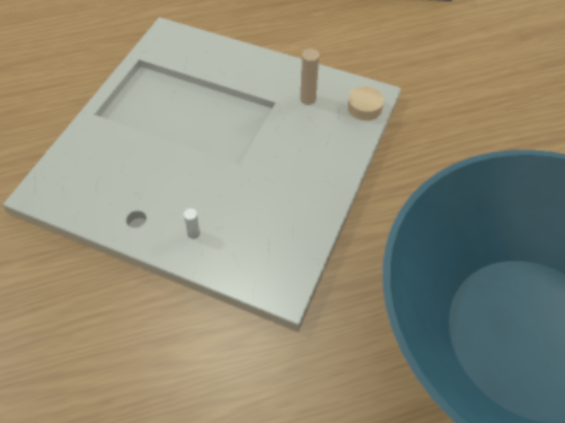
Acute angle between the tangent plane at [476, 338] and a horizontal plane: 0 degrees
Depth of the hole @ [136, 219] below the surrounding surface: 0.007 meters
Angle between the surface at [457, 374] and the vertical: 40 degrees
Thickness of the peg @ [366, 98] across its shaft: 0.021 meters
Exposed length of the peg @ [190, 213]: 0.019 meters
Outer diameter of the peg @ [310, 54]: 0.010 meters
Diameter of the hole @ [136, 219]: 0.011 meters
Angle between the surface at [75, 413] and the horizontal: 0 degrees
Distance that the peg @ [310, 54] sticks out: 0.037 meters
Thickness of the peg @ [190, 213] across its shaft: 0.007 meters
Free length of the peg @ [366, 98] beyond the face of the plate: 0.008 meters
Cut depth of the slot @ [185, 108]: 0.007 meters
